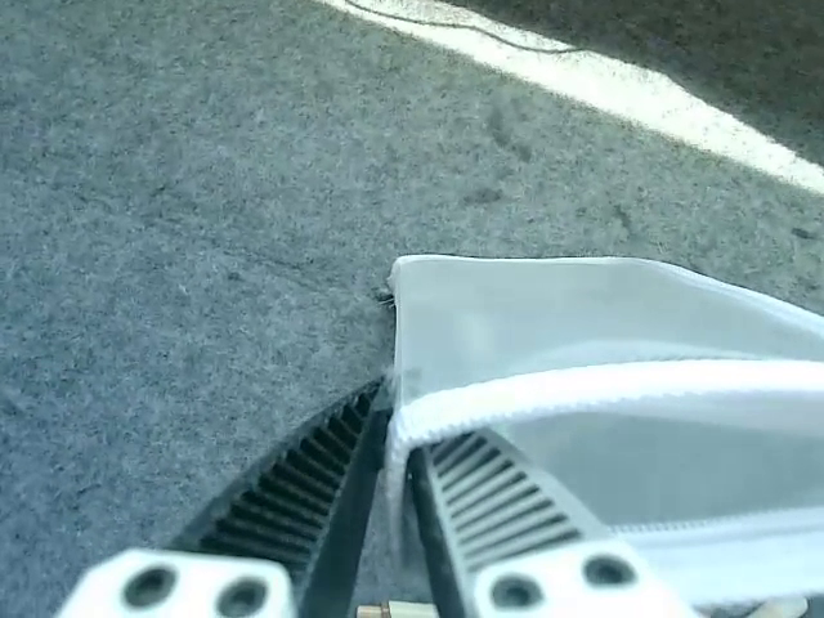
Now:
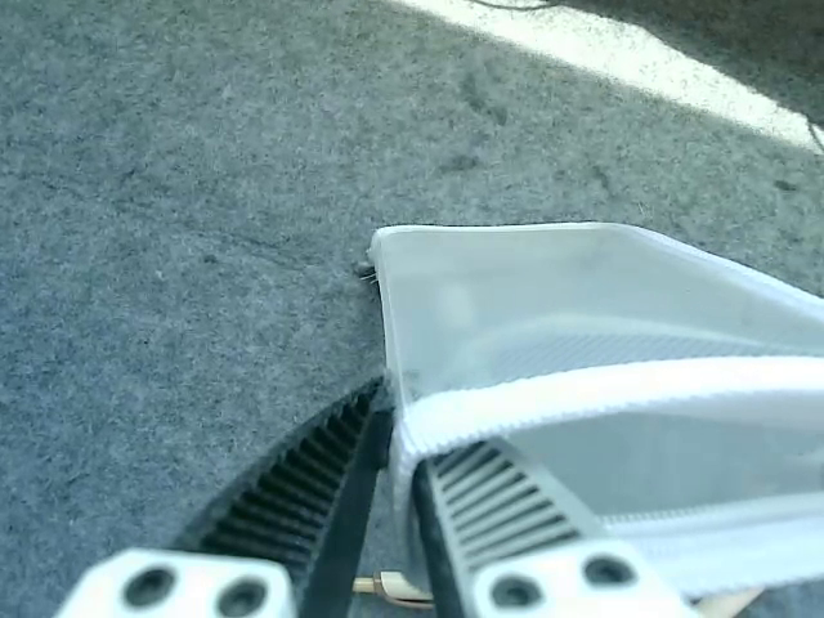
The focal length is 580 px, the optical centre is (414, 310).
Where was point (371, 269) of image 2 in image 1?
[390, 296]
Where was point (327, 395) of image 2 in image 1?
hidden
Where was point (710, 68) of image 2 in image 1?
[730, 117]
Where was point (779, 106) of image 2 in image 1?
[797, 156]
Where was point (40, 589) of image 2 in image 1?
[42, 600]
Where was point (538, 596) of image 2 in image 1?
on the gripper
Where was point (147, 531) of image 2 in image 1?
[154, 546]
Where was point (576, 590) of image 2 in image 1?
on the gripper
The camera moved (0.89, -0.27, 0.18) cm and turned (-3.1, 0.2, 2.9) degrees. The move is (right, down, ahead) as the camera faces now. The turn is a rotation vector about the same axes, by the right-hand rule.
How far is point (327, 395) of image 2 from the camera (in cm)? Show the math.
Match in image 1: hidden, so can't triangulate
Estimated depth: about 27.5 cm
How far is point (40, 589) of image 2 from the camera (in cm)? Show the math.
Match in image 1: (42, 600)
Lens distortion: small
Corrected for the turn = (42, 600) rotated by (3.1, -0.2, -2.9) degrees = (63, 580)
Shift in x = 63 - 40 = 23 px
Pixels from centre = 63 - 414 = -351 px
Depth = (focal length * move right - pixels from centre * move ahead) / shift = (580 * 0.89 - (-351) * 0.18) / 23 = (516.2 - (-63.18)) / 23 = 579.38 / 23 = 25.2 cm
